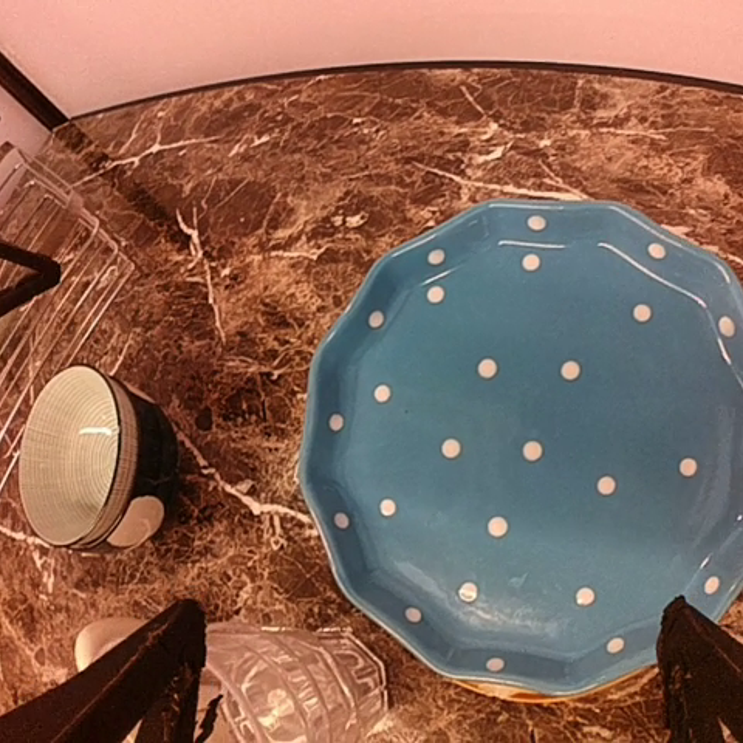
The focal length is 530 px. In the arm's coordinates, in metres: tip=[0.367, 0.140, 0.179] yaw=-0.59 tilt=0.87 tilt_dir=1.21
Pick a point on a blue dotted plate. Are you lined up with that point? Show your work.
Blue dotted plate: pixel (547, 449)
Where the gripper would land if lowered straight down: (508, 610)
Offset right in the image: about 0.018 m
Offset up in the image: about 0.063 m
Image right, in the arm's axes = (cos(yaw), sin(yaw)) = (cos(-0.59), sin(-0.59)) = (0.831, -0.556)
Image up, in the arm's axes = (-sin(yaw), cos(yaw)) = (0.556, 0.831)
Move = offset right * image right + offset up * image up = 0.018 * (0.831, -0.556) + 0.063 * (0.556, 0.831) = (0.050, 0.042) m
Goal = tip + move = (0.367, 0.140) + (0.050, 0.042) = (0.417, 0.182) m
Distance to move = sqrt(0.050^2 + 0.042^2) = 0.065 m
Lined up (within 0.02 m)? 0.065 >= 0.02, so no
